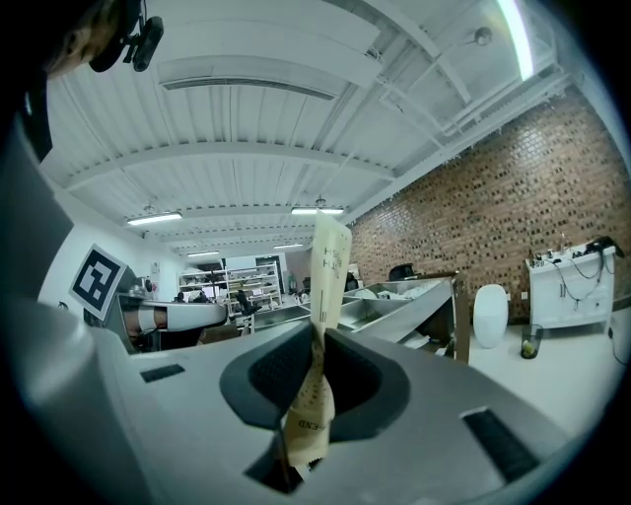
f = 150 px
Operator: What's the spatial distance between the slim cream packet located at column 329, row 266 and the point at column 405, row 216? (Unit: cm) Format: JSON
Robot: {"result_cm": 280}
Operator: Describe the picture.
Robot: A fisheye view from a gripper shows a large workshop-like room with a white beamed ceiling, a brick wall on the right, and shelves and work surfaces in the background.
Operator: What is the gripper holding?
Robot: A slim, cream-coloured packet.
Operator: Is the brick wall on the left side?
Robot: No, the brick wall is on the right side.
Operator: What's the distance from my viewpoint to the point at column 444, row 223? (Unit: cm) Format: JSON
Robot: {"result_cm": 177}
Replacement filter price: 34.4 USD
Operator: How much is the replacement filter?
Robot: The replacement filter costs 34.4 USD.
